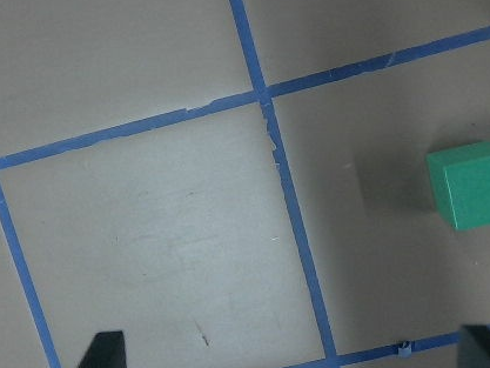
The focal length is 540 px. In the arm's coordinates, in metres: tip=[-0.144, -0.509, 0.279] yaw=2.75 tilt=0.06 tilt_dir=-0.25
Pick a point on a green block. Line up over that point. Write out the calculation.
Green block: pixel (472, 176)
Where the gripper would land: (283, 172)
Offset right in the picture ≈ 0.134 m
Offset up in the picture ≈ 0.003 m
Picture right, in the arm's axes = (cos(yaw), sin(yaw)) = (cos(2.75), sin(2.75)) = (-0.924, 0.382)
Picture up, in the arm's axes = (-sin(yaw), cos(yaw)) = (-0.382, -0.924)
Move = offset right · picture right + offset up · picture up = 0.134 · (-0.924, 0.382) + 0.003 · (-0.382, -0.924) = (-0.125, 0.048) m
New position = tip + move = (-0.144, -0.509) + (-0.125, 0.048) = (-0.269, -0.461) m
Length of the move = √((-0.125)² + 0.048²) = 0.134 m
Already lined up (within 0.02 m)? 0.134 ≥ 0.02, so no
